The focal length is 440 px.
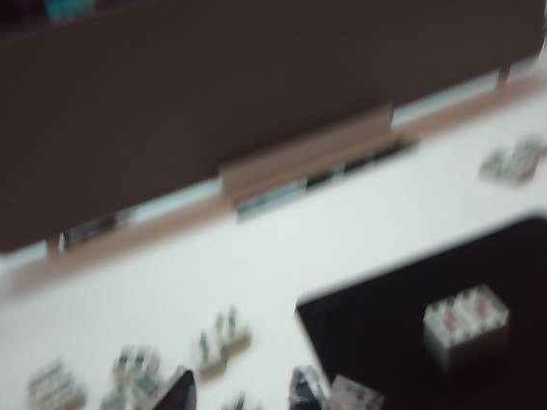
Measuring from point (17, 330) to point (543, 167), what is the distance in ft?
2.726

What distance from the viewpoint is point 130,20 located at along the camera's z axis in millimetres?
695

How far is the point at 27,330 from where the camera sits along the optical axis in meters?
0.641

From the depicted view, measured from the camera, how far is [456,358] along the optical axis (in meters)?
0.414

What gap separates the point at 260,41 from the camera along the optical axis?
773 millimetres

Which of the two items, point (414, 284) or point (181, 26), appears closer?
point (414, 284)

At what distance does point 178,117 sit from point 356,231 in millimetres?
375

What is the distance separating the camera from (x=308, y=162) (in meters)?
0.877

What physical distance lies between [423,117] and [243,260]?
0.557 metres

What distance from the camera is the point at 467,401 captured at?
0.392 m

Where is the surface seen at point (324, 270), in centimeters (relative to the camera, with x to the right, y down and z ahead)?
(6.9, 9.0, 60.1)

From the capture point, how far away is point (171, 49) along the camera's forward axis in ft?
2.405

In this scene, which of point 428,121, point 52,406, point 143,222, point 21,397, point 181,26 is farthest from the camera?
point 428,121

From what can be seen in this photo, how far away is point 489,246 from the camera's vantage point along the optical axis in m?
0.559

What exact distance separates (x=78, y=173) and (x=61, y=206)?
70 millimetres

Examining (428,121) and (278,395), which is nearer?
(278,395)

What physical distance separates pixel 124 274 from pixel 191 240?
0.118 m

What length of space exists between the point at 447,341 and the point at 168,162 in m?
0.584

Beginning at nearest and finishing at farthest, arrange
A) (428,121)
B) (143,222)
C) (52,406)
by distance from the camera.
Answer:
(52,406), (143,222), (428,121)

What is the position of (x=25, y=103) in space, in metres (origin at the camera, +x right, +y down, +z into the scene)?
(-0.383, -0.157, 0.701)

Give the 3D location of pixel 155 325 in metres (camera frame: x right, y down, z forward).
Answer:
(-0.155, 0.159, 0.585)

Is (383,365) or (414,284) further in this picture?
(414,284)

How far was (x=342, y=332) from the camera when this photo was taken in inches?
19.50
